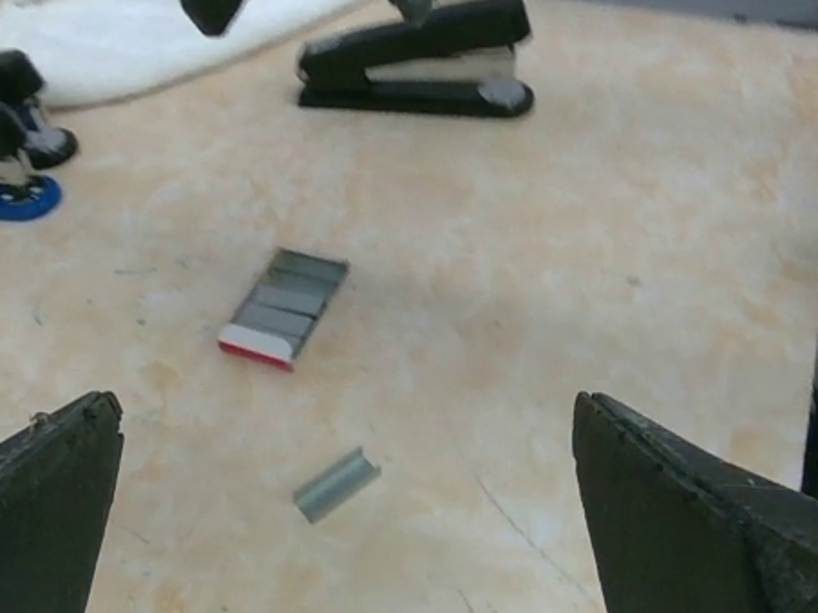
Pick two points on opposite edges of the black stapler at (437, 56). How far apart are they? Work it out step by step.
True span: about 13.5 cm
Edges: (301, 56), (514, 56)
Span in the image = 514 - 301 = 213 px
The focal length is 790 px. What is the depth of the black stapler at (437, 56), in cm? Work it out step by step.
Depth = focal length * true span / span in the image = 790 * 13.5 / 213 = 50.1 cm
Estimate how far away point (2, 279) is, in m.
0.430
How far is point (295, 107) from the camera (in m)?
0.521
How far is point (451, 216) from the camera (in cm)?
43.7
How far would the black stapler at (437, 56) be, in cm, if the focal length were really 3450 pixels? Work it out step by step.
Depth = focal length * true span / span in the image = 3450 * 13.5 / 213 = 218.7 cm
